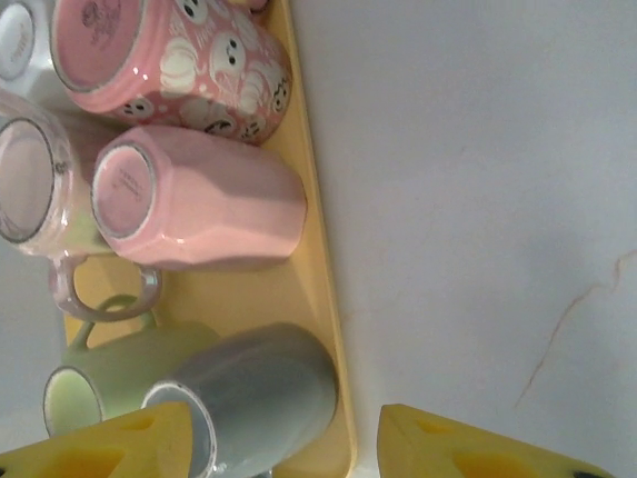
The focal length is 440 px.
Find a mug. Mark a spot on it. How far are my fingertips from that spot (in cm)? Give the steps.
Where the fingertips would meet: at (285, 423), depth ≈ 9.4 cm
Mug: at (260, 391), depth ≈ 22.3 cm
Ahead = object depth - fingertip depth = 22.3 - 9.4 = 12.9 cm
Right of the fingertips ≈ -1.1 cm
Down from the fingertips ≈ 3.0 cm
Straight-line distance = √(ahead² + right² + down²) = √(12.9² + (-1.1)² + 3.0²) = 13.3 cm
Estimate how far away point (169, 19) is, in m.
0.20
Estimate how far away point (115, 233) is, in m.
0.21
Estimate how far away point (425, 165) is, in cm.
24.7
